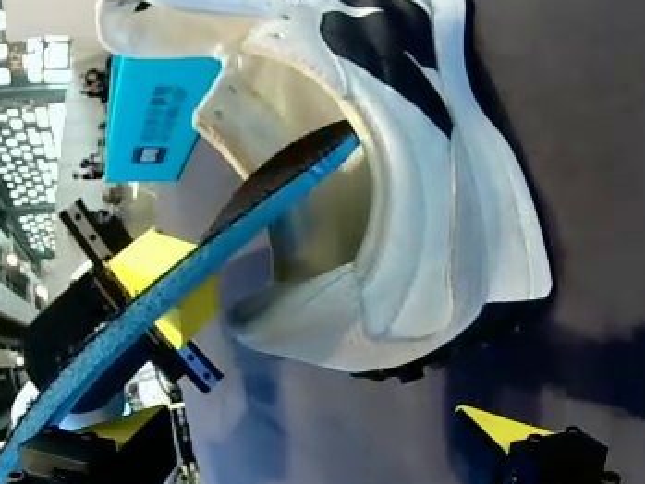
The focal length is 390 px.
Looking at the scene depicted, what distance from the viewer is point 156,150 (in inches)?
22.70

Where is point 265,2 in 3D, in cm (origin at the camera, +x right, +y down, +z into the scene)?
(-2.3, -10.0, 13.8)

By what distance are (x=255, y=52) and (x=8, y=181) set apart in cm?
825.0

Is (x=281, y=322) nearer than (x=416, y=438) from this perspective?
Yes

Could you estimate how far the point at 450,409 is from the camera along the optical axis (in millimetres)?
195

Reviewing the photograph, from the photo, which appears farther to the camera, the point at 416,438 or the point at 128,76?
the point at 128,76

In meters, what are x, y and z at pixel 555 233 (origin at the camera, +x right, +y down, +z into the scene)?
(0.101, -0.005, 0.147)

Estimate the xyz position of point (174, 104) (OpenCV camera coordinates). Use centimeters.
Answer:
(-20.0, -19.1, 48.2)

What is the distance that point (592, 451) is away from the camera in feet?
0.20

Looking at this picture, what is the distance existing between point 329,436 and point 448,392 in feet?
0.47

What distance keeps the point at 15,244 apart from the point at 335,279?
837.0cm

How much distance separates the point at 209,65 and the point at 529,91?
392 mm

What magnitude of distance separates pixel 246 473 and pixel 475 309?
1.594 ft

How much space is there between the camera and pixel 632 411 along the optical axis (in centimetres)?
11.0

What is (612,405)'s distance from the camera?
11.9cm

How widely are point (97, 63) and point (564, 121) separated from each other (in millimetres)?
7050

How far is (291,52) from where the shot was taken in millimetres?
123

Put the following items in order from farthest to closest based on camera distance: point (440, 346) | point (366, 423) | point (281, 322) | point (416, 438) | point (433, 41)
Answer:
point (366, 423) → point (416, 438) → point (433, 41) → point (440, 346) → point (281, 322)

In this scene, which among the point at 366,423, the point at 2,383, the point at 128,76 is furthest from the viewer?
the point at 2,383

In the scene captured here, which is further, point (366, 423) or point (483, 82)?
point (366, 423)

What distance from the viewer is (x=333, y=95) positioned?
0.402 ft

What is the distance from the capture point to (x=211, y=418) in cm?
59.8

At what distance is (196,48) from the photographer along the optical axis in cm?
17.5
